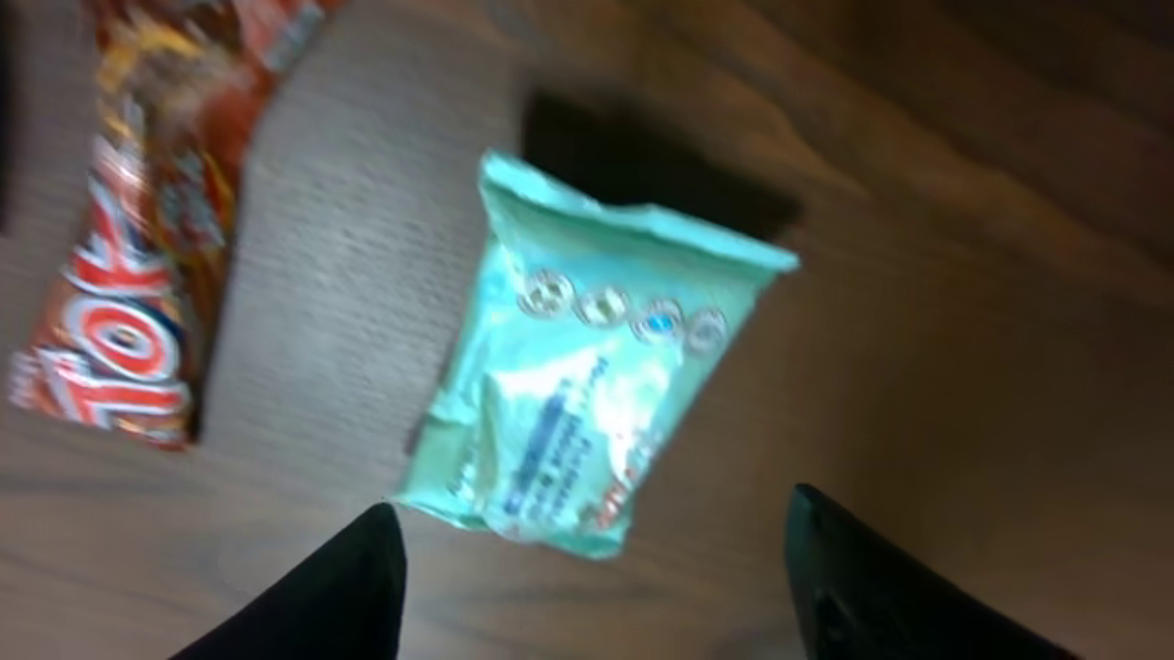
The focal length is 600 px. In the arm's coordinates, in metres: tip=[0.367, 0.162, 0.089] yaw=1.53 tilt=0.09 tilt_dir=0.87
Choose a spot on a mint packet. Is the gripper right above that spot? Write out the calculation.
Mint packet: pixel (587, 374)
Spot straight below the gripper: (564, 338)
Error right in the picture: about 0.006 m
Error up in the picture: about -0.011 m
Picture right, in the arm's axes = (cos(yaw), sin(yaw)) = (cos(1.53), sin(1.53)) = (0.041, 0.999)
Picture up, in the arm's axes = (-sin(yaw), cos(yaw)) = (-0.999, 0.041)
Move = error right * picture right + error up * picture up = 0.006 * (0.041, 0.999) + (-0.011) * (-0.999, 0.041) = (0.011, 0.006) m
Goal = tip + move = (0.367, 0.162) + (0.011, 0.006) = (0.378, 0.168) m
Distance to move = sqrt(0.011^2 + 0.006^2) = 0.013 m
Lined up (within 0.02 m)? 0.013 < 0.02, so yes
